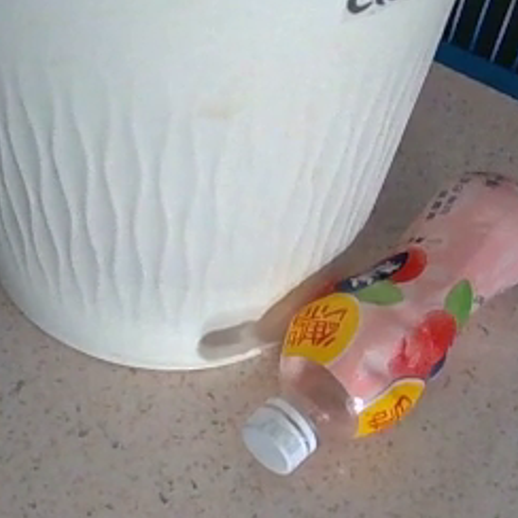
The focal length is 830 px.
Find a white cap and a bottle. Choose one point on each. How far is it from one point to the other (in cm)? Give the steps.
White cap: at (281, 436), depth ~ 36.3 cm
Bottle: at (366, 347), depth ~ 37.2 cm
Offset in the image plane ~ 5.5 cm
Depth offset = 37.2 - 36.3 = 0.9 cm
Distance = sqrt(offset in the image plane**2 + depth offset**2) = sqrt(5.5**2 + 0.9**2) = 5.6 cm
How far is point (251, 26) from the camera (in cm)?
25.8
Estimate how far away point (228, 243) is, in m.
0.354
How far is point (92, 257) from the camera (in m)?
0.368
